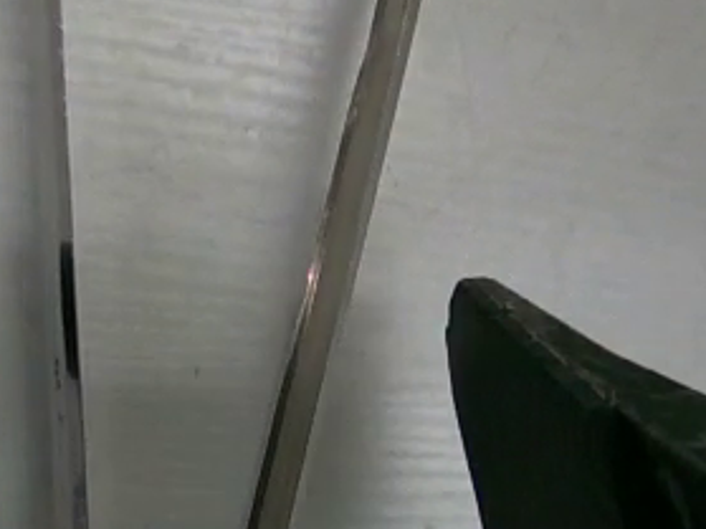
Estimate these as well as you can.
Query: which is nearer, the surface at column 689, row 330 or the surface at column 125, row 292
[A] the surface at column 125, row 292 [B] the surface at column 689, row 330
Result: [A]
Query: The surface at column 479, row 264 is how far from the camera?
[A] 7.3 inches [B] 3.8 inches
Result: [A]
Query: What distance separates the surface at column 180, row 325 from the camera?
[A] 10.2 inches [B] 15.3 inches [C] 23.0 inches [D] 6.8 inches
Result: [D]
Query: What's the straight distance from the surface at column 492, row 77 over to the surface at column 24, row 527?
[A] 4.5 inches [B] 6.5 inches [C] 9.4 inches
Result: [A]
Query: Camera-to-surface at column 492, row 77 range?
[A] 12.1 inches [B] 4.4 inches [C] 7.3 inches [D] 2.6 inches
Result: [C]
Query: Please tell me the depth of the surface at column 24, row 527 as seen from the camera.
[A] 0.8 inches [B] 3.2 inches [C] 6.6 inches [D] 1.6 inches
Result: [C]
